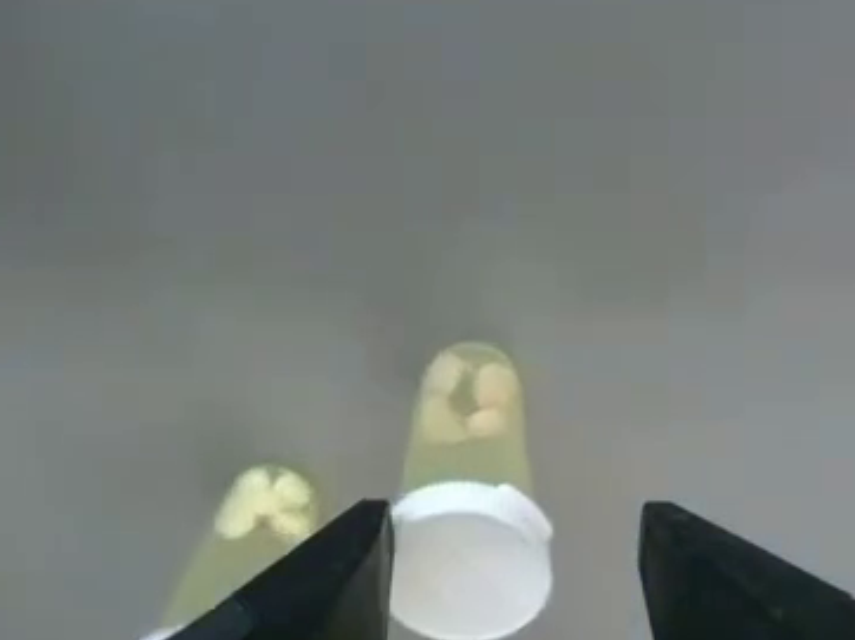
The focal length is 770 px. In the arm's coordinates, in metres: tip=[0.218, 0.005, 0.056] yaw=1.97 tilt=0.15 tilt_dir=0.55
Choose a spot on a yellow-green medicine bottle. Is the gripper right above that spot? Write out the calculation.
Yellow-green medicine bottle: at (471, 591)
Where the gripper would land: (519, 532)
Gap right in the picture ≈ -0.008 m
Gap up in the picture ≈ -0.005 m
Picture right, in the arm's axes = (cos(yaw), sin(yaw)) = (cos(1.97), sin(1.97)) = (-0.389, 0.921)
Picture up, in the arm's axes = (-sin(yaw), cos(yaw)) = (-0.921, -0.389)
Move = gap right × picture right + gap up × picture up = -0.008 × (-0.389, 0.921) + (-0.005) × (-0.921, -0.389) = (0.008, -0.005) m
New position = tip + move = (0.218, 0.005) + (0.008, -0.005) = (0.226, 0.000) m
Distance to move = √(0.008² + (-0.005)²) = 0.009 m
Lined up (within 0.02 m)? 0.009 < 0.02, so yes
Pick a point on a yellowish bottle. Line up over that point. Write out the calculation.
Yellowish bottle: at (265, 523)
Where the gripper would land: (519, 532)
Gap right in the picture ≈ -0.049 m
Gap up in the picture ≈ -0.032 m
Picture right, in the arm's axes = (cos(yaw), sin(yaw)) = (cos(1.97), sin(1.97)) = (-0.389, 0.921)
Picture up, in the arm's axes = (-sin(yaw), cos(yaw)) = (-0.921, -0.389)
Move = gap right × picture right + gap up × picture up = -0.049 × (-0.389, 0.921) + (-0.032) × (-0.921, -0.389) = (0.049, -0.033) m
New position = tip + move = (0.218, 0.005) + (0.049, -0.033) = (0.267, -0.028) m
Distance to move = √(0.049² + (-0.033)²) = 0.059 m
Already lined up (within 0.02 m)? 0.059 ≥ 0.02, so no
